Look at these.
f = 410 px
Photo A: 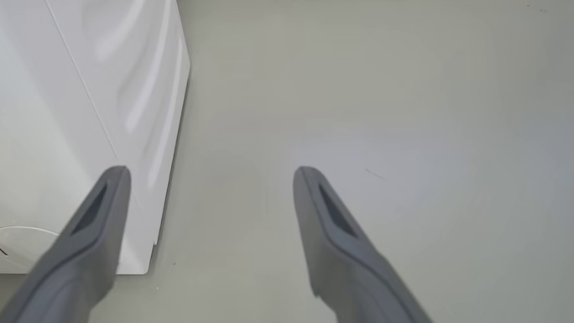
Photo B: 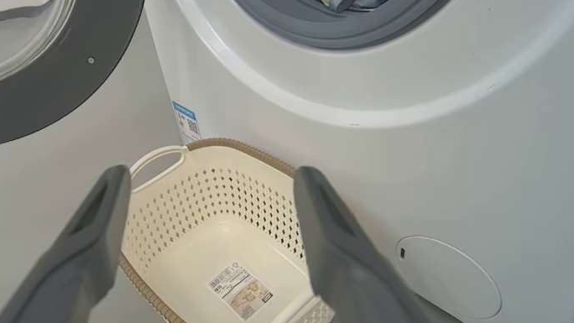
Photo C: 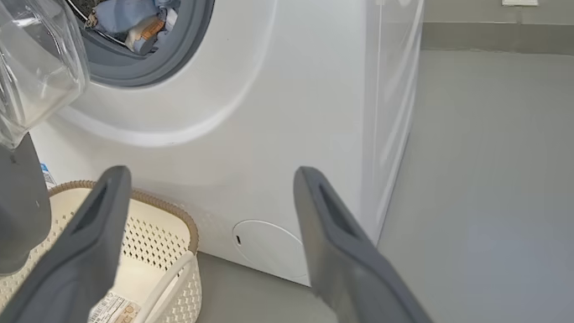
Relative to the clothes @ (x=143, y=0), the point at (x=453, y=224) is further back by 17.2cm.
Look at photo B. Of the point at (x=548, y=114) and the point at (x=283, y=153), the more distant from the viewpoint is the point at (x=283, y=153).
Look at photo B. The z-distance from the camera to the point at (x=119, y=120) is 87.3cm.
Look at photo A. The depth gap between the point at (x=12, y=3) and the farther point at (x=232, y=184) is 33.2cm.
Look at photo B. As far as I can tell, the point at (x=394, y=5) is 33.2cm from the camera.
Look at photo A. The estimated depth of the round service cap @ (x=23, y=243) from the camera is 37.9cm.
